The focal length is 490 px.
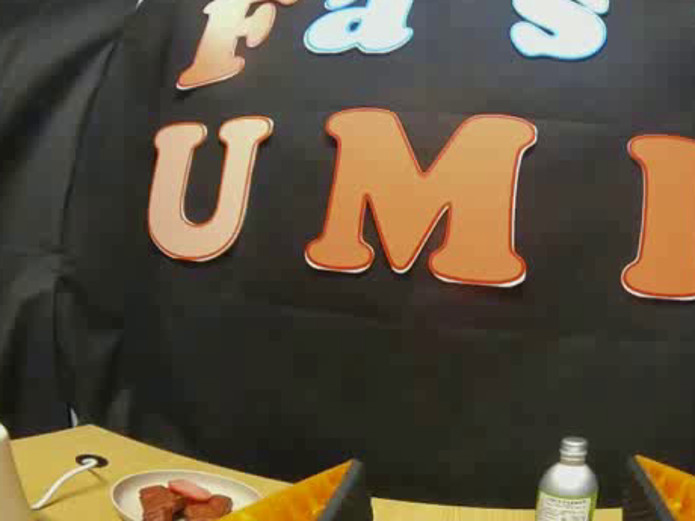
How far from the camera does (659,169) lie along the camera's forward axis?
693mm

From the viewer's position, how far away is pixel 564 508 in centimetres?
39.1

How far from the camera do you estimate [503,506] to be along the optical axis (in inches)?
27.44

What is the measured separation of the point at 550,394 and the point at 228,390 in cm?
59.9

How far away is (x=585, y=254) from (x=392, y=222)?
32.6 centimetres

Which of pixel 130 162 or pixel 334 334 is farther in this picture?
pixel 130 162

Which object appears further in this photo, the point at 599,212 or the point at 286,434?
the point at 286,434

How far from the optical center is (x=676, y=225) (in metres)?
0.67

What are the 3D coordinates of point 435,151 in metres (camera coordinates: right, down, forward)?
(0.147, -0.217, 0.835)

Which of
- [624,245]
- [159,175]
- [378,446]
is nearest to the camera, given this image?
[624,245]

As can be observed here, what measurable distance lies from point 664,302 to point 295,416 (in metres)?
0.67

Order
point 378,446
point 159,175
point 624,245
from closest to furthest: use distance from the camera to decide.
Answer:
point 624,245, point 378,446, point 159,175

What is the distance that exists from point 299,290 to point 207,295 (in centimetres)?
21.6

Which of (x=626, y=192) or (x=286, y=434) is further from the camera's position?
(x=286, y=434)

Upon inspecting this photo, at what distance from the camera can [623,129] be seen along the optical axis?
2.384 feet

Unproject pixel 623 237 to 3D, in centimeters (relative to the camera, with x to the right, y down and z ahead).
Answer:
(43.1, -4.3, 69.6)

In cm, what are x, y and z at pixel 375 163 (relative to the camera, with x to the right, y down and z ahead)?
(4.4, -19.4, 86.4)

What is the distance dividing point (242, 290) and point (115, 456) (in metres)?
0.43

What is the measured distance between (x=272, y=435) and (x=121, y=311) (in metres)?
0.52

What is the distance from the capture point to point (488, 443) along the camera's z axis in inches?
28.47

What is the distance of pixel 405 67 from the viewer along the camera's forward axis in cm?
89.6

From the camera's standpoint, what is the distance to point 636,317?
670mm

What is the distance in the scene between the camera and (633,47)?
2.451ft
